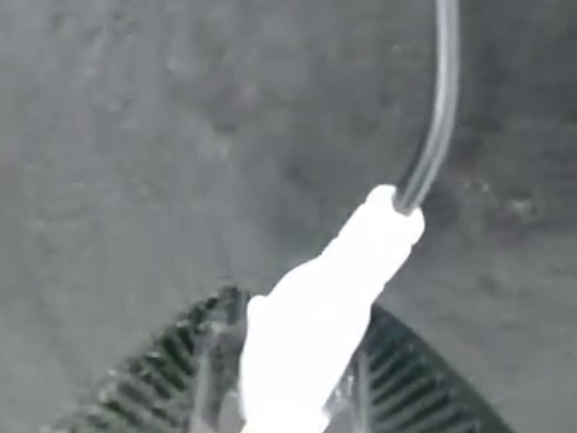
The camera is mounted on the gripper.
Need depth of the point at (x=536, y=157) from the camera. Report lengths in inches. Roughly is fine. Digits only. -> 5
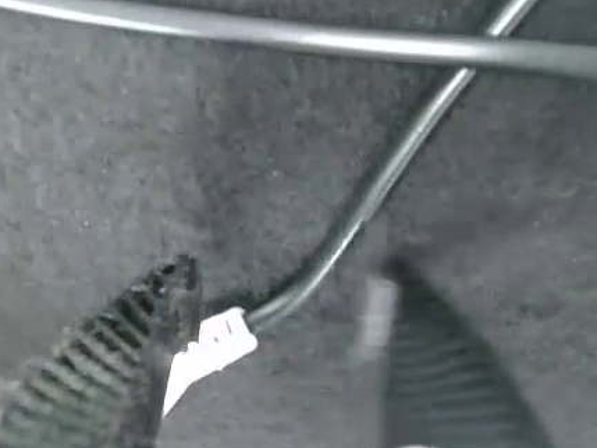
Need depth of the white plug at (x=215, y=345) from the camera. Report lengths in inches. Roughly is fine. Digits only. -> 5
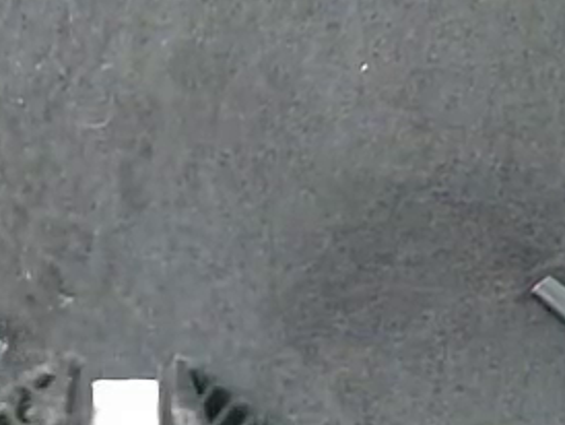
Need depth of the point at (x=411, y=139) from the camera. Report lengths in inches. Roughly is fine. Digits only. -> 7
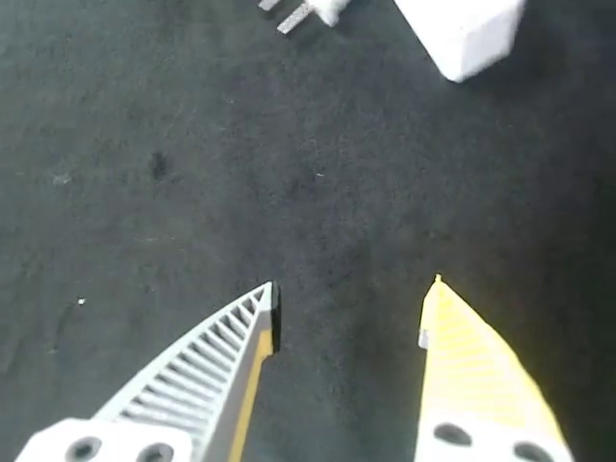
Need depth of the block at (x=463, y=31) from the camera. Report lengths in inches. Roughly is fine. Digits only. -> 5
